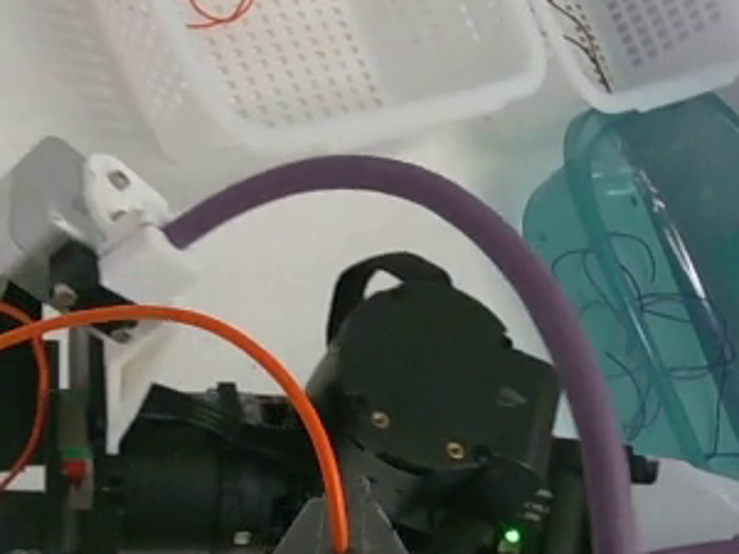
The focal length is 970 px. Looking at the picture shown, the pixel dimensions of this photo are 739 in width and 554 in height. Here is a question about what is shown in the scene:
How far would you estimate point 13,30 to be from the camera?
20.88 inches

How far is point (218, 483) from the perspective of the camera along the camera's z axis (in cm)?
28.7

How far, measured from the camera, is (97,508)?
10.15 inches

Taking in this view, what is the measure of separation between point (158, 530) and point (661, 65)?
2.321 feet

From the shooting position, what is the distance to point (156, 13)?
0.46 meters

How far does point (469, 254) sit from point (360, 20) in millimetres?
177

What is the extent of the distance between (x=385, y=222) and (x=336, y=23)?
14.5 centimetres

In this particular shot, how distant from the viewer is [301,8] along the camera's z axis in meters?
0.66

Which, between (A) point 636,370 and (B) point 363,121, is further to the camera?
(A) point 636,370

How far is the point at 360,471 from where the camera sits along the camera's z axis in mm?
246

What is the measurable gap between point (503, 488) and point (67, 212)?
133 millimetres

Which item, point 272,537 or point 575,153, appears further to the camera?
point 575,153

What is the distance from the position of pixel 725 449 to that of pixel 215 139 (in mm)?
535

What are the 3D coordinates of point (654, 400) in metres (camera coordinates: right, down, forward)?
(0.201, 0.089, 0.691)

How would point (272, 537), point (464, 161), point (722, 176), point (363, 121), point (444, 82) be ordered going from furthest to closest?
point (722, 176), point (464, 161), point (444, 82), point (363, 121), point (272, 537)

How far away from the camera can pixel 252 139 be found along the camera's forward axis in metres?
0.46

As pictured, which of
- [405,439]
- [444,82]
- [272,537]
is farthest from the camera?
[444,82]

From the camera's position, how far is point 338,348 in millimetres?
255

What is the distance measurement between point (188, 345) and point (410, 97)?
25.6 cm

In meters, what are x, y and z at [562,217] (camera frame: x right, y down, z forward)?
(0.130, -0.039, 0.681)

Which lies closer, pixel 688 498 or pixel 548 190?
pixel 688 498

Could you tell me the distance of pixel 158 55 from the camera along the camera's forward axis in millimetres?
474

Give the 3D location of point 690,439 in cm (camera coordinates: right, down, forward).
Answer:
(23.5, 12.1, 70.9)
